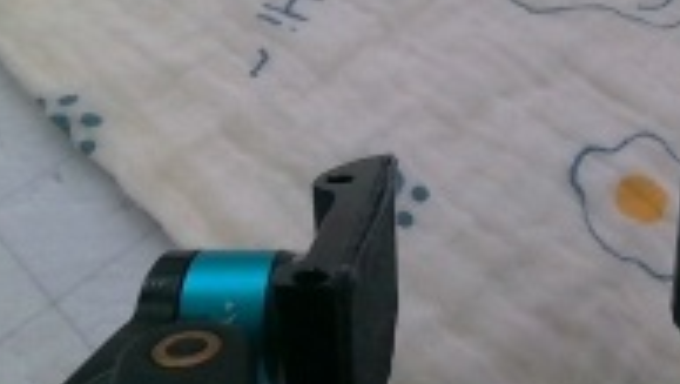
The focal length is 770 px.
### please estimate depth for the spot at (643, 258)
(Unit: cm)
approx. 12.5 centimeters

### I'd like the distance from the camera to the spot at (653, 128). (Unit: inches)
approx. 5.5 inches

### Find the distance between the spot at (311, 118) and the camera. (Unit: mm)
approx. 148 millimeters

